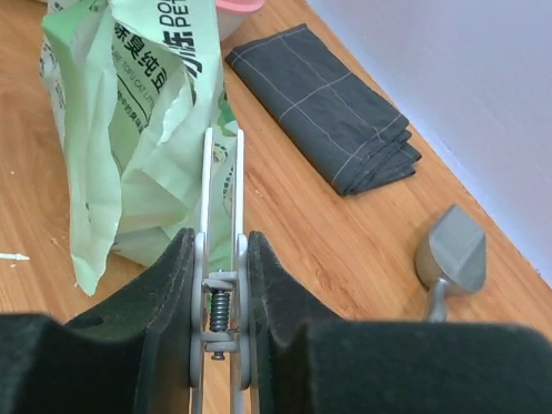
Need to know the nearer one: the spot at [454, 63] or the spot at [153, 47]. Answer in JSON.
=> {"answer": "spot at [153, 47]"}
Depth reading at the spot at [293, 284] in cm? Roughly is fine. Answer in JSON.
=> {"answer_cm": 10}
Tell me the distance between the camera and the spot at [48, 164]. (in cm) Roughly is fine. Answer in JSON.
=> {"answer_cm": 35}
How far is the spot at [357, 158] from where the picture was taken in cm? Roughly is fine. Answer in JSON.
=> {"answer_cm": 52}
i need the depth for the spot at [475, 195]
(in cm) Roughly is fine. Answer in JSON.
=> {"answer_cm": 67}
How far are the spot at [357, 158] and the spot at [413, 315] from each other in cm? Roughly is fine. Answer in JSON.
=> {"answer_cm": 19}
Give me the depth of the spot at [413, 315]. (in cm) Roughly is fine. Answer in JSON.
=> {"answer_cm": 47}
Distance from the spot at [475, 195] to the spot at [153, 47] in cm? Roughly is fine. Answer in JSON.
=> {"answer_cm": 60}
